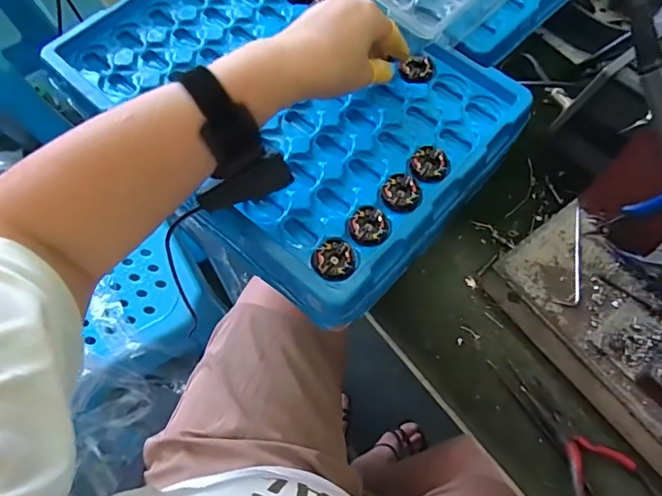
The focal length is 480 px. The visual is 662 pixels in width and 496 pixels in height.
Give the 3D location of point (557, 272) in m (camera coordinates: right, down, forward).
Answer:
(0.183, 0.020, 0.379)

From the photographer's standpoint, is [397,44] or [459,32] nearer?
[397,44]

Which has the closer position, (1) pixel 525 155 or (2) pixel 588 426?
(2) pixel 588 426

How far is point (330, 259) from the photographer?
0.37 metres

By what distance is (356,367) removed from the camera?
1.05 metres

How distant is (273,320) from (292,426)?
0.12m

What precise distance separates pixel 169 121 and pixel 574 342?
32.9cm

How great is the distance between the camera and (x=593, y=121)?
0.39 m

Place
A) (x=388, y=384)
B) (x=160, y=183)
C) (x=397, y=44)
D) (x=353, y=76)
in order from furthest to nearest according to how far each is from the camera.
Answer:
1. (x=388, y=384)
2. (x=397, y=44)
3. (x=353, y=76)
4. (x=160, y=183)

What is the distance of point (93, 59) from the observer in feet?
1.53

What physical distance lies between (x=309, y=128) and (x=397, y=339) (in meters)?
0.20

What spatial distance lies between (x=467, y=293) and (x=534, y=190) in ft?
0.44

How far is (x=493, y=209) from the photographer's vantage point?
0.46m

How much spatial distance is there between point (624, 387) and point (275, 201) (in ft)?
0.99

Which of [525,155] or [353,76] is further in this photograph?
[525,155]

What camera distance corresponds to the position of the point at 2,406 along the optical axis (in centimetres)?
20.2

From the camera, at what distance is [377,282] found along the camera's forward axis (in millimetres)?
373

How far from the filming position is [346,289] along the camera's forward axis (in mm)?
351

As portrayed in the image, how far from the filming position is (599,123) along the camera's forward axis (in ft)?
1.28

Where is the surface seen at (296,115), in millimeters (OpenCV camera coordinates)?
(-31, -120, 437)

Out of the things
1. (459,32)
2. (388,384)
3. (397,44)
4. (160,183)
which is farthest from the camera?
(388,384)

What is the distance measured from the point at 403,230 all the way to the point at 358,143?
98 millimetres

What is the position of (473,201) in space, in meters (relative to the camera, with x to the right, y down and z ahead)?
(0.139, -0.045, 0.462)
